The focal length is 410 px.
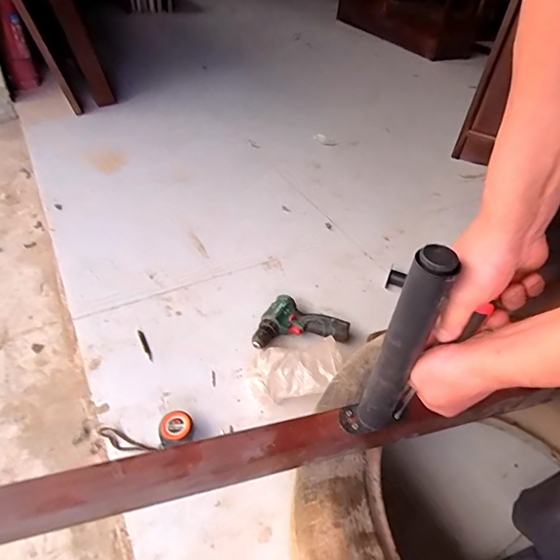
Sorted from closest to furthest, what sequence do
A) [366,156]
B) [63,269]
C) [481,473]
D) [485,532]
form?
[485,532], [481,473], [63,269], [366,156]

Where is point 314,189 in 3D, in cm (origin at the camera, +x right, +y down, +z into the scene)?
(12.0, -30.9, 140.7)

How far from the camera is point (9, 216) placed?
1.36 metres

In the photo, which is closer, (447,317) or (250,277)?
(447,317)

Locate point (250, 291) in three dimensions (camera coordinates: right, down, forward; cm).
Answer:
(-7.4, 2.8, 103.8)

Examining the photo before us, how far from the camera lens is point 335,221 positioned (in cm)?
132.5

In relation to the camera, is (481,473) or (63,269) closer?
(481,473)

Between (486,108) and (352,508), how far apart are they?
4.974 ft

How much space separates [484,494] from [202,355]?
1.961 ft

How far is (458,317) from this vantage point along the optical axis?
361 mm

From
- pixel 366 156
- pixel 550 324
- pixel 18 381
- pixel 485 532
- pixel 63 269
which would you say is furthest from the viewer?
pixel 366 156

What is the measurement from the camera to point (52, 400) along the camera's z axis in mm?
895

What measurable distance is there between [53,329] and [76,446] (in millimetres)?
345

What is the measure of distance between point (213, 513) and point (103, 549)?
0.21 meters

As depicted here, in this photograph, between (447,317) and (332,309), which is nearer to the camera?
(447,317)

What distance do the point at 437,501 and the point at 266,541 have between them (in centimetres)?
31.5

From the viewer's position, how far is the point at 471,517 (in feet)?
2.31

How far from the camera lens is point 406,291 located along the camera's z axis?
36.3 cm

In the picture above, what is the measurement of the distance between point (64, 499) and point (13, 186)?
1.43m

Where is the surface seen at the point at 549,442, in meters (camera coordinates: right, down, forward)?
(0.521, 0.314, 0.793)

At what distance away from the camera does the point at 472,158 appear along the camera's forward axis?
5.527ft

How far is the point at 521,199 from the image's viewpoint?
0.32 metres

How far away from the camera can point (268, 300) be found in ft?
3.33
